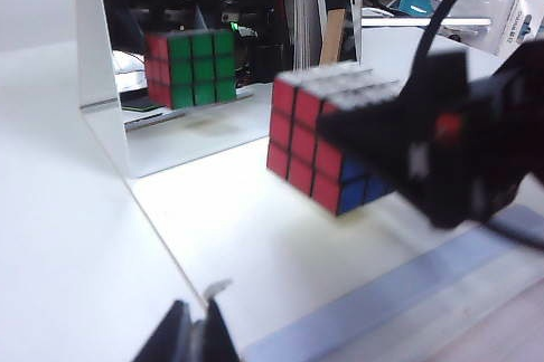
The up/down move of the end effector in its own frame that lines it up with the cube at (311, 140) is 5.7 cm down.
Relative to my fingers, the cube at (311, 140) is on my right.
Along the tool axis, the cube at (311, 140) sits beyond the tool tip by 15.4 cm.
